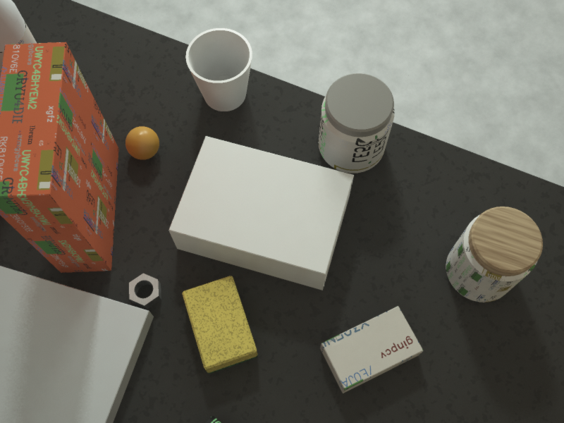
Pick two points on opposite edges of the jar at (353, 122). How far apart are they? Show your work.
True size ≈ 7.8 cm
Edge pixels: (321, 114), (389, 131)
Size in pixels = √((389 - 321)² + (131 - 114)²) = 70 px
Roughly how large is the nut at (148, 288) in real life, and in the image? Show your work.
True size ≈ 3.6 cm
Edge pixels: (130, 300), (159, 282)
Size in pixels = √((159 - 130)² + (300 - 282)²) = 34 px
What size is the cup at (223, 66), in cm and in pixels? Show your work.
True size ≈ 9.5 cm
Edge pixels: (206, 31), (242, 102)
Size in pixels = √((242 - 206)² + (102 - 31)²) = 80 px
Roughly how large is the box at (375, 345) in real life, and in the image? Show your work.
True size ≈ 9.4 cm
Edge pixels: (331, 368), (410, 328)
Size in pixels = √((410 - 331)² + (368 - 328)²) = 89 px
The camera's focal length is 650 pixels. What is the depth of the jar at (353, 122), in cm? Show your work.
Depth = focal length · true size / size in pixels = 650 · 7.8 / 70 = 72.4 cm
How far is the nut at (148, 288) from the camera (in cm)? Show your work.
Depth = focal length · true size / size in pixels = 650 · 3.6 / 34 = 68.8 cm
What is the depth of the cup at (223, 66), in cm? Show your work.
Depth = focal length · true size / size in pixels = 650 · 9.5 / 80 = 77.2 cm
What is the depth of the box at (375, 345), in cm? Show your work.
Depth = focal length · true size / size in pixels = 650 · 9.4 / 89 = 68.7 cm
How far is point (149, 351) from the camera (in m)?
0.70
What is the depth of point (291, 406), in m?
0.68
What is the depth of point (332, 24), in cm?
171.0
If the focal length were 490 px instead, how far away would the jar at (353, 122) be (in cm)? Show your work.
Depth = focal length · true size / size in pixels = 490 · 7.8 / 70 = 54.6 cm
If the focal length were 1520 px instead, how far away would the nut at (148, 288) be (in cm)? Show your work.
Depth = focal length · true size / size in pixels = 1520 · 3.6 / 34 = 160.9 cm
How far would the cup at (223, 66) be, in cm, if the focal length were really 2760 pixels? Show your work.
Depth = focal length · true size / size in pixels = 2760 · 9.5 / 80 = 327.8 cm
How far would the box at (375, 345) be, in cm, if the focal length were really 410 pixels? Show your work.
Depth = focal length · true size / size in pixels = 410 · 9.4 / 89 = 43.3 cm
